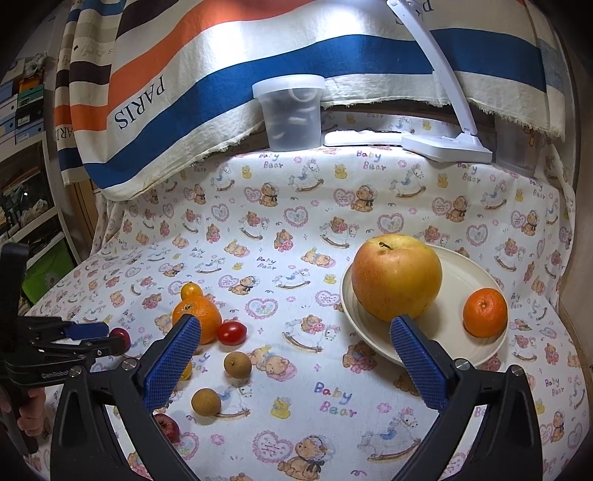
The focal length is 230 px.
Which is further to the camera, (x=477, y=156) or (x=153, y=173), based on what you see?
(x=153, y=173)

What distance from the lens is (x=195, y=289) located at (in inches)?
9.65

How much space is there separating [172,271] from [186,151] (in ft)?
0.606

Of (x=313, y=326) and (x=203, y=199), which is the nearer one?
(x=313, y=326)

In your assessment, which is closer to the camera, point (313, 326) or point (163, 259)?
point (313, 326)

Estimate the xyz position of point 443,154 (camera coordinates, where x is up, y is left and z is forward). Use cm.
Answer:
(10.9, -16.9, 20.5)

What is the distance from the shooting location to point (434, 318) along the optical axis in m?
0.196

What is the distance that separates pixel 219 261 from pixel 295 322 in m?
0.171

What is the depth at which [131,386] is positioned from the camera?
49mm

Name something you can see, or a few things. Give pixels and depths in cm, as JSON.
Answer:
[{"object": "cream plate", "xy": [463, 273], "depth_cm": 23.5}, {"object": "lidded plastic tub", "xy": [291, 114], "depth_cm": 26.5}, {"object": "dark red fruit", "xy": [122, 334], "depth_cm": 18.1}, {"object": "striped cloth", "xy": [223, 73], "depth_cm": 22.9}, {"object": "large apple", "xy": [397, 277], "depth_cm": 16.4}, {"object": "mandarin", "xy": [484, 313], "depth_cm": 15.0}]

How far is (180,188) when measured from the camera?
364 mm

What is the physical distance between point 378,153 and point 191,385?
0.320 m

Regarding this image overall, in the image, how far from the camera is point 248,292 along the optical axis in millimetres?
269

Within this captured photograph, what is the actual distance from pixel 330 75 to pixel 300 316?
0.329 m

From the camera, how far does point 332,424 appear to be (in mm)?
129

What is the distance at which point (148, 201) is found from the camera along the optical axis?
40.3 cm

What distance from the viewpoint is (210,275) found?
0.999ft

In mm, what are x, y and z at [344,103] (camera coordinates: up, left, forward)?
(213, -69, 276)
